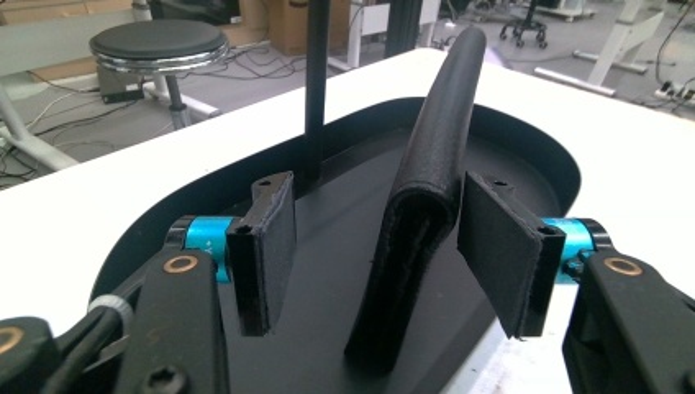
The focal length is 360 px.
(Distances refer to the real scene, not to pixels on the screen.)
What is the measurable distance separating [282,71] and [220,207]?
2153mm

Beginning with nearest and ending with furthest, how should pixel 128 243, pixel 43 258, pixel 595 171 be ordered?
pixel 128 243 < pixel 43 258 < pixel 595 171

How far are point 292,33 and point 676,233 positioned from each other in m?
2.386

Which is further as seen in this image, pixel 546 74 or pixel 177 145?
pixel 546 74

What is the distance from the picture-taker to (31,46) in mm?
1273

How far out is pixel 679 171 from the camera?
0.289 meters

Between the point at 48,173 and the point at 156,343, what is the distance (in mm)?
1629

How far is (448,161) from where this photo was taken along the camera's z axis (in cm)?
8.9

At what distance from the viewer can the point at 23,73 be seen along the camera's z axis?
1797 mm

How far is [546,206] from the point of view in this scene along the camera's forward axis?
0.242 meters

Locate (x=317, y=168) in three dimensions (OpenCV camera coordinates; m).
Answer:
(-0.021, -0.020, 0.242)

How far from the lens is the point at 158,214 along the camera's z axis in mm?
176

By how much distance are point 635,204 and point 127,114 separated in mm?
1926

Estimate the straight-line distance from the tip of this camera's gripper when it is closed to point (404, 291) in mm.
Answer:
25

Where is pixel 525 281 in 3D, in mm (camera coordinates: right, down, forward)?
(37, 17, 73)

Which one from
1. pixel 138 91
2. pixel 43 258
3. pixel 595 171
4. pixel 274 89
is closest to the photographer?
pixel 43 258

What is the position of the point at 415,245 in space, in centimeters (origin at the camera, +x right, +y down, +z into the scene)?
(1.7, 1.2, 8.7)

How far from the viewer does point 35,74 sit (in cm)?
176.5

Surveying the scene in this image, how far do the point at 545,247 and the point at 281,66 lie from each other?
2.386 metres

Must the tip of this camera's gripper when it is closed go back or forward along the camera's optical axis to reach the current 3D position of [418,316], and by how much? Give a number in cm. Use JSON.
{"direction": "forward", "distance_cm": 5.7}

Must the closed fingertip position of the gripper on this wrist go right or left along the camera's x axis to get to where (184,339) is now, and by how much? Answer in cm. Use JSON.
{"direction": "left", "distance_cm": 3.3}

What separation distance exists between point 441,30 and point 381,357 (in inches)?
127.04

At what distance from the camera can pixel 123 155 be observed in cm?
29.1

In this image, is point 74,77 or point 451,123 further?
point 74,77

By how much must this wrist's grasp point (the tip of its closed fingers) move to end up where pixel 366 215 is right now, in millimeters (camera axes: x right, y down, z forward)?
(2, 4, 112)

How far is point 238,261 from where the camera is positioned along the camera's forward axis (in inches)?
3.01

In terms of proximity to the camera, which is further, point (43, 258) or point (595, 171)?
point (595, 171)
